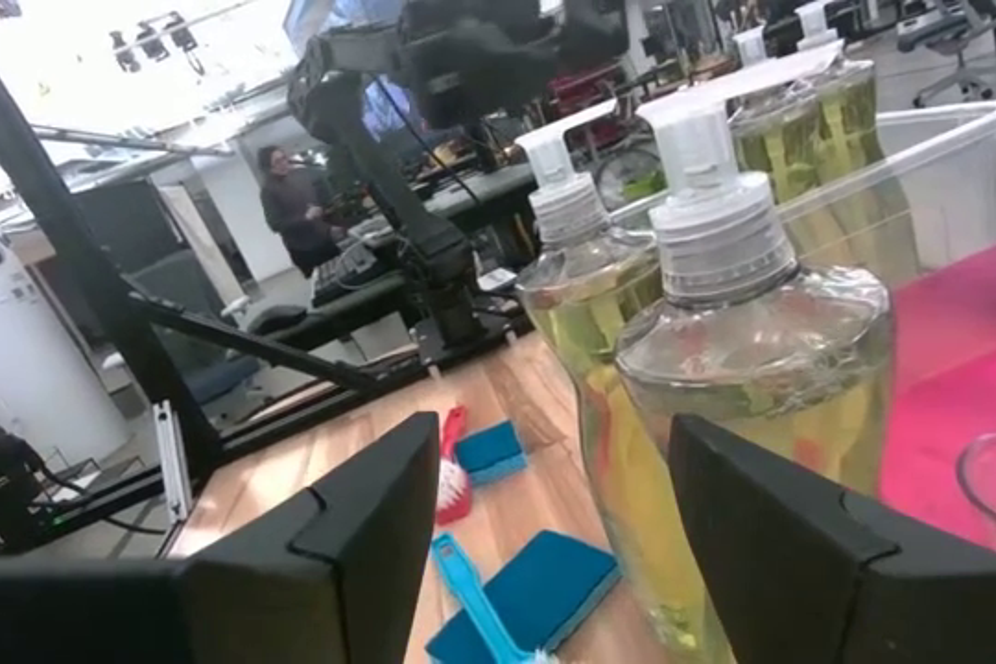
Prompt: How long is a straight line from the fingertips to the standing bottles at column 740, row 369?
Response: It measures 4.7 cm.

